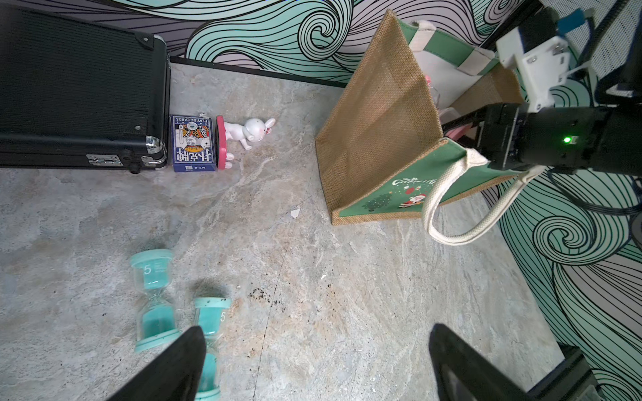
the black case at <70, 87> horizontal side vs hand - left
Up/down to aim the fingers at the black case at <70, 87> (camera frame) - up
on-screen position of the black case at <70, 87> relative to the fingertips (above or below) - above
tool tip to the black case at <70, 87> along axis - 251 mm
